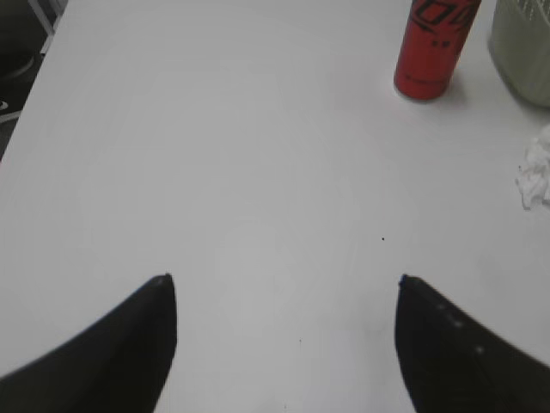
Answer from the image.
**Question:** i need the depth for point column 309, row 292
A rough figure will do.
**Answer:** 35 cm

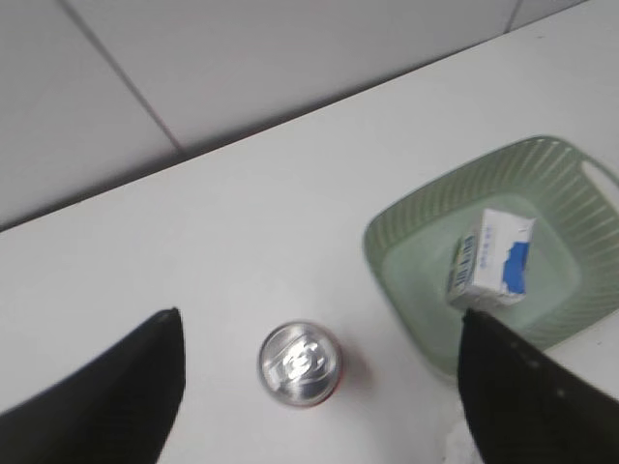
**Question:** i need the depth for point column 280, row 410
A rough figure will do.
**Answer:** 44 cm

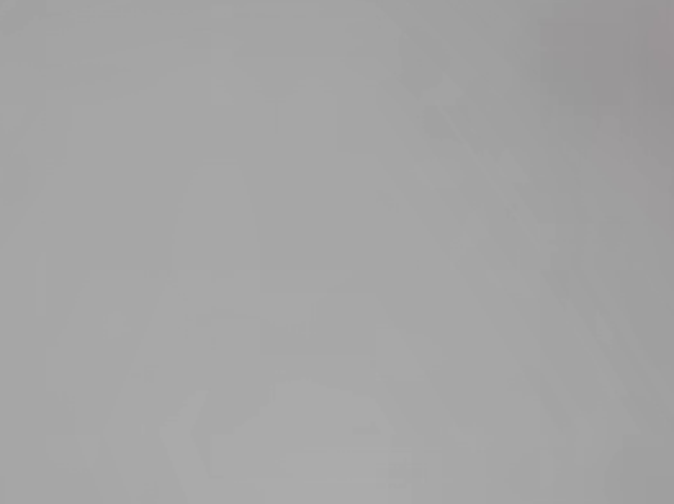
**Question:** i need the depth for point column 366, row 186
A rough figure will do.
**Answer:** 46 cm

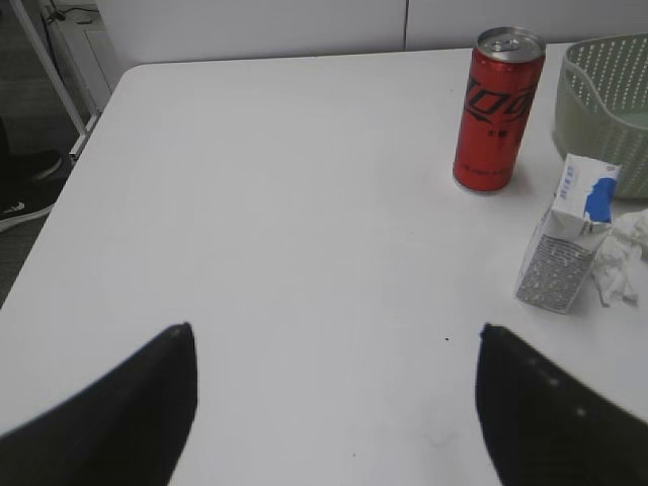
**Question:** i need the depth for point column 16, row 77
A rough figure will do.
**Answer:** 208 cm

